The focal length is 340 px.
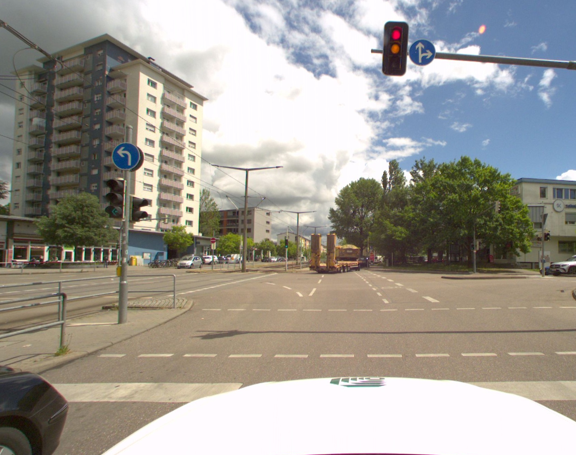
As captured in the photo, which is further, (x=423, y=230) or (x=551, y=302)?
(x=423, y=230)

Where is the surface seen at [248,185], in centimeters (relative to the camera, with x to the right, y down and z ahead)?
(-336, -383, 3313)

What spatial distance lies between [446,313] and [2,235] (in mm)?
56705

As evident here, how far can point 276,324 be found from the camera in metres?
7.29

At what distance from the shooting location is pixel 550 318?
629cm

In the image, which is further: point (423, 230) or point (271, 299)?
point (423, 230)

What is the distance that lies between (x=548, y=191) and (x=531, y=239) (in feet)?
19.7

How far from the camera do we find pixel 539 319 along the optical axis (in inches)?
249

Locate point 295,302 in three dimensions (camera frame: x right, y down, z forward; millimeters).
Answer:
(305, 2316, 10474)

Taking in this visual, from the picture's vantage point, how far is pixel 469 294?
36.0 ft

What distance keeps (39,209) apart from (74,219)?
4112cm

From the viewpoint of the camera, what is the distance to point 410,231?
39.5 meters

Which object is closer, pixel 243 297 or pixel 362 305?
pixel 362 305

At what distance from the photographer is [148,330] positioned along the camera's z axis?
7.18 meters

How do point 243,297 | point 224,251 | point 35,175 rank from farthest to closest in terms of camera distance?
point 35,175, point 224,251, point 243,297

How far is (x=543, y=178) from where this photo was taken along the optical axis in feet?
115

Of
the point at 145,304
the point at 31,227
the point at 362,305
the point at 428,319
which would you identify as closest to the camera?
the point at 428,319

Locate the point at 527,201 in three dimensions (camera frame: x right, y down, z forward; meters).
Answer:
(28.04, -3.16, 35.00)

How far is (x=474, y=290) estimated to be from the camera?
1203 centimetres

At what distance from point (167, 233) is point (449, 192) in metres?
37.0

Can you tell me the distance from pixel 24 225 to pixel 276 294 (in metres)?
49.9

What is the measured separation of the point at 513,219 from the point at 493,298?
25284mm

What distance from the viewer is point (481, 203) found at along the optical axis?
97.3ft
